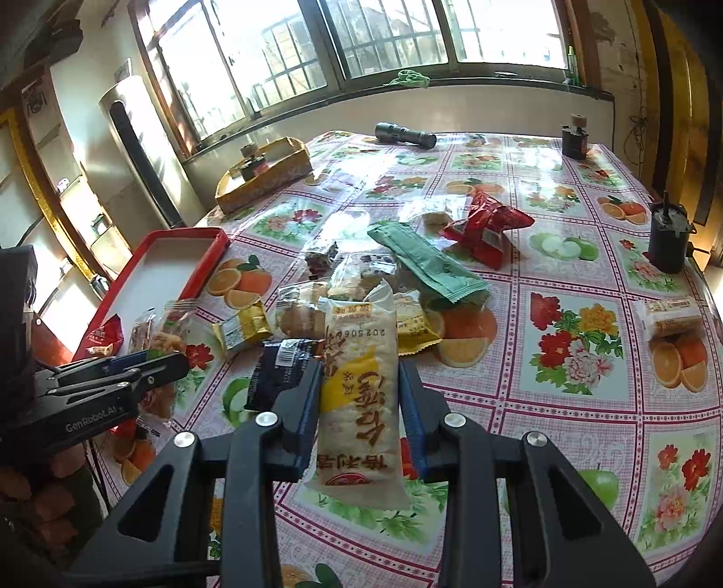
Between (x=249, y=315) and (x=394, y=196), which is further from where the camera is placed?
(x=394, y=196)

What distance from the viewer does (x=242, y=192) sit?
426mm

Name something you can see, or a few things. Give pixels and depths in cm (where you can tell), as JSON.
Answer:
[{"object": "red bag", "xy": [486, 229], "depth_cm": 24.1}, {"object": "green pack", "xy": [427, 265], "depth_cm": 24.4}, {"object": "dark pot", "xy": [669, 240]}]

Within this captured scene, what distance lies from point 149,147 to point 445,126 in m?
1.836

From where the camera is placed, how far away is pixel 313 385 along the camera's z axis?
0.099 meters

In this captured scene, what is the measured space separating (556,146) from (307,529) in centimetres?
71.5

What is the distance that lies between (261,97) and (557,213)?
6.187 feet

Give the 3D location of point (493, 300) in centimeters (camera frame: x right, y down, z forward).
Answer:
(11.7, 0.2, 22.2)

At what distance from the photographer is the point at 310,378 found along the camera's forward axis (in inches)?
4.02

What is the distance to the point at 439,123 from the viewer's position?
1049mm

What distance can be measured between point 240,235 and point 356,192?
19.2 centimetres

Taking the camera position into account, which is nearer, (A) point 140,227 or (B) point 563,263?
(B) point 563,263

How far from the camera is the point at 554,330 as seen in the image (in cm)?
18.3

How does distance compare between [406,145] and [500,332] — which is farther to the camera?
[406,145]

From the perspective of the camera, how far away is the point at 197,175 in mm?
1757

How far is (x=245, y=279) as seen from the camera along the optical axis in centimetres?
32.0

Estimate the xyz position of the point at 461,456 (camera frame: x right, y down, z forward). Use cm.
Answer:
(2.7, 4.2, 6.1)

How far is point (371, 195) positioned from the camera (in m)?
0.408
